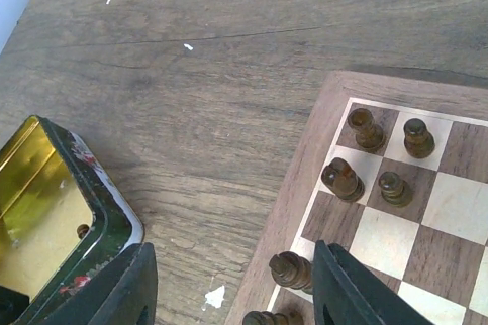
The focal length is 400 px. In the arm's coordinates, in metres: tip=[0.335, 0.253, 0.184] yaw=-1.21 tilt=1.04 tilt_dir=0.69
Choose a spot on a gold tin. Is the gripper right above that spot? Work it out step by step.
Gold tin: at (8, 197)
Where the gripper would land: (377, 315)
Offset right in the picture ≈ -0.353 m
Offset up in the picture ≈ 0.123 m
Picture right, in the arm's axes = (cos(yaw), sin(yaw)) = (cos(-1.21), sin(-1.21)) = (0.353, -0.936)
Picture up, in the arm's axes = (-sin(yaw), cos(yaw)) = (0.936, 0.353)
Move = offset right × picture right + offset up × picture up = -0.353 × (0.353, -0.936) + 0.123 × (0.936, 0.353) = (-0.009, 0.374) m
New position = tip + move = (0.335, 0.253) + (-0.009, 0.374) = (0.326, 0.627) m
Distance to move = √((-0.009)² + 0.374²) = 0.374 m
Lined up (within 0.02 m)? 0.374 ≥ 0.02, so no
